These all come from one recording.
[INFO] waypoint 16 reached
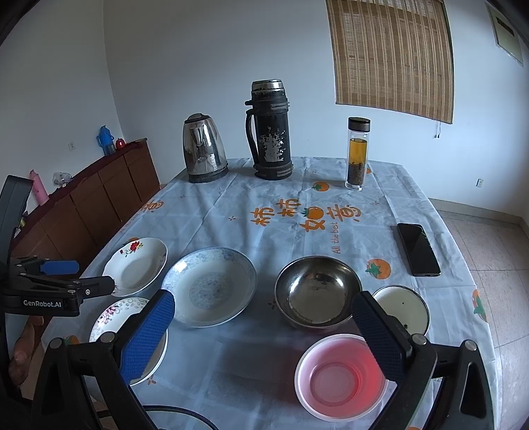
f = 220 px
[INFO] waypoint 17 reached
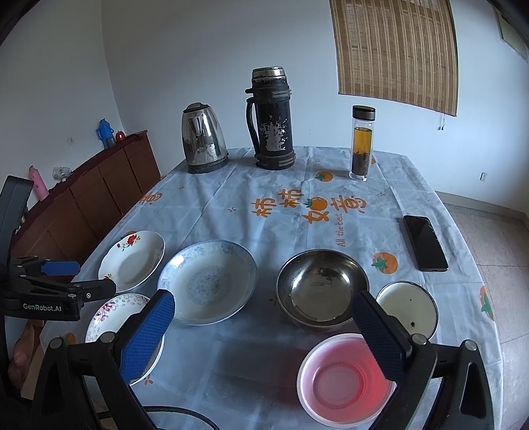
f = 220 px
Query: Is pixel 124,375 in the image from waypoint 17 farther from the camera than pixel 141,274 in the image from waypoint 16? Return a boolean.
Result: False
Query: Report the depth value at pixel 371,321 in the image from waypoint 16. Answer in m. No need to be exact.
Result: 0.08 meters.
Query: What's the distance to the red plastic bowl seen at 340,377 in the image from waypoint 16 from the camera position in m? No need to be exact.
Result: 0.22 meters.
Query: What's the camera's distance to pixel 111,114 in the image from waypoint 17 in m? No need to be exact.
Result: 2.04 meters.
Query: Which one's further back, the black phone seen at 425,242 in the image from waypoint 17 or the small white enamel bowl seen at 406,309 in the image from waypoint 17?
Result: The black phone.
